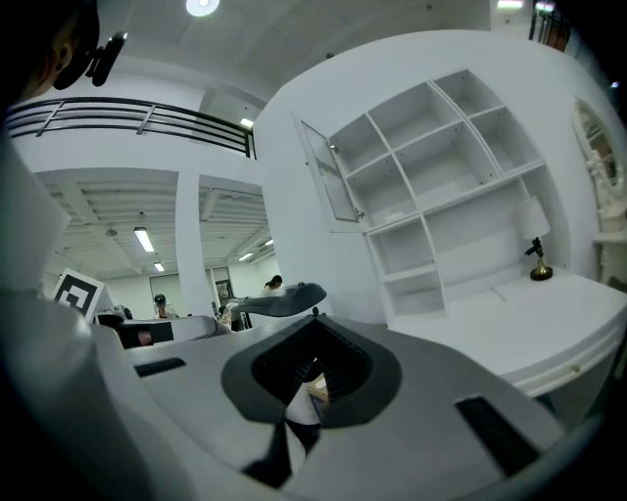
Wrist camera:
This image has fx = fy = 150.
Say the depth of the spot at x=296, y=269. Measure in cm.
The camera is 148.1 centimetres from the spot at x=296, y=269.
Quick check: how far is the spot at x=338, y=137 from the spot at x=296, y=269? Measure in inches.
Roughly 46.9 inches.
